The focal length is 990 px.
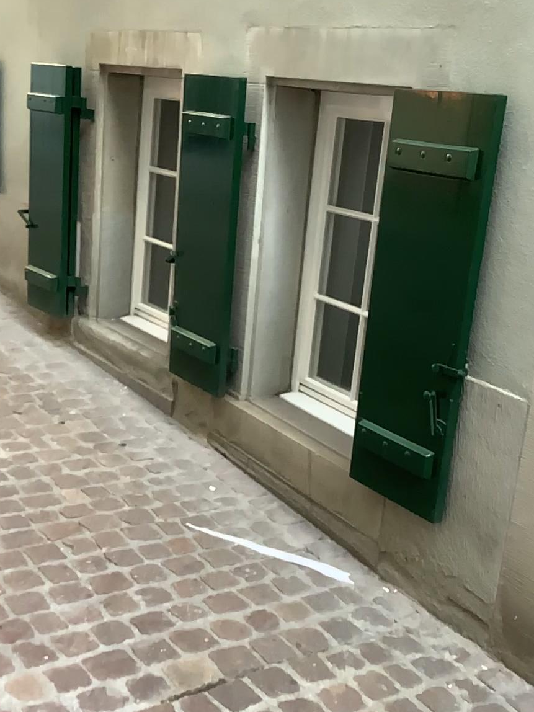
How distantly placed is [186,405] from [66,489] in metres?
0.75

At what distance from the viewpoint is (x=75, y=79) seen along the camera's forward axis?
4.27m

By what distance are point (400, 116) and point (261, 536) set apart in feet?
4.04

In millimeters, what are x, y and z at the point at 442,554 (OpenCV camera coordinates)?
(446, 503, 2488)

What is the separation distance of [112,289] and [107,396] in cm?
63

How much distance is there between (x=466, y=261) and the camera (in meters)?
2.32

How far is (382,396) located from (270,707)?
2.88ft

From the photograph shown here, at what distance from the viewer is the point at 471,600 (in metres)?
2.44

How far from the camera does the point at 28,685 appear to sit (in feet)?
6.76

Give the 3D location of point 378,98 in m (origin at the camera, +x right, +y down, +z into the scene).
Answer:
(0.33, -0.75, 2.95)

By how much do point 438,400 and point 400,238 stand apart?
42 centimetres

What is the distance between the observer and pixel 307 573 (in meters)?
2.68

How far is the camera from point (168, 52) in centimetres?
362

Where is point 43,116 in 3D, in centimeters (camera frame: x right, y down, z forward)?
(-97, -103, 440)

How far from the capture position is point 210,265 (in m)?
3.45

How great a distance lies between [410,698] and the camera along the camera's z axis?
7.10 ft

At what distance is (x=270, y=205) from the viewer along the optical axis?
3.26 m
